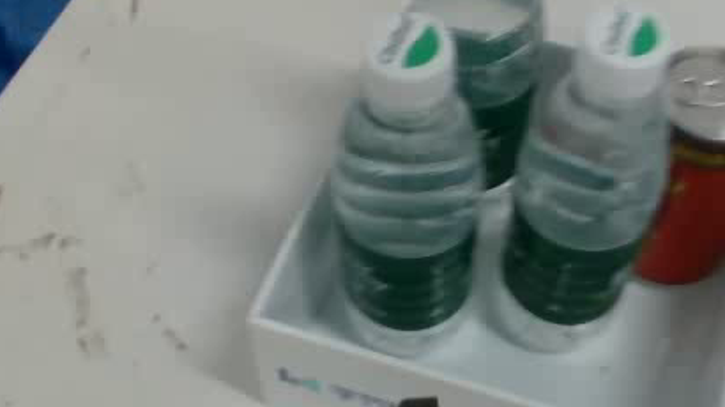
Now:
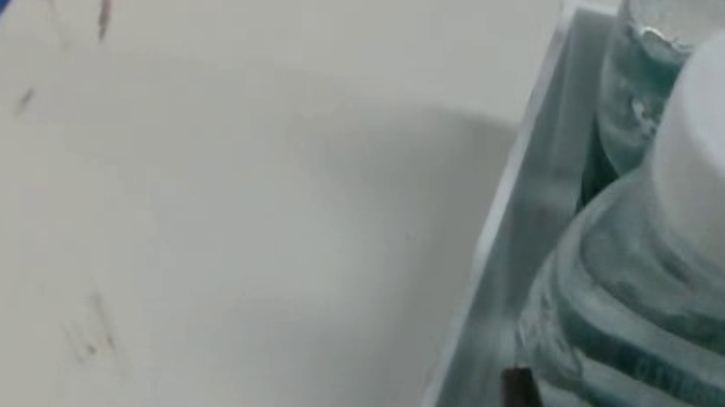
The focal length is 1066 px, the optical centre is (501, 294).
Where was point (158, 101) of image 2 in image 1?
[168, 59]
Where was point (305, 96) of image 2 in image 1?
[258, 60]
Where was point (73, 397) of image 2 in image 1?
[117, 216]
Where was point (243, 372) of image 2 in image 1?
[217, 208]
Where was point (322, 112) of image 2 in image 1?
[269, 70]
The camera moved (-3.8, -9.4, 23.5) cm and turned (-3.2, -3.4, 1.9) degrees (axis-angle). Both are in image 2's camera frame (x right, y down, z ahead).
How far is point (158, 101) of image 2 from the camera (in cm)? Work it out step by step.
In image 1: (168, 59)
Lens distortion: small
Corrected for the turn = (168, 59) rotated by (3.2, 3.4, -1.9) degrees = (224, 10)
Parallax in y = 10 - 101 = -91 px
Pixels from centre = 10 - 294 = -284 px
Depth = (focal length * move down - pixels from centre * move ahead) / parallax = (1066 * (-9.4) - (-284) * 23.5) / (-91) = (-10020.4 - (-6674)) / (-91) = -3346.4 / (-91) = 36.8 cm
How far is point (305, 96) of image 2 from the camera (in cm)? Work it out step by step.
In image 1: (258, 60)
Lens distortion: small
Corrected for the turn = (258, 60) rotated by (3.2, 3.4, -1.9) degrees = (312, 7)
Parallax in y = 7 - 96 = -89 px
Pixels from centre = 7 - 294 = -287 px
Depth = (focal length * move down - pixels from centre * move ahead) / parallax = (1066 * (-9.4) - (-287) * 23.5) / (-89) = (-10020.4 - (-6744.5)) / (-89) = -3275.9 / (-89) = 36.8 cm
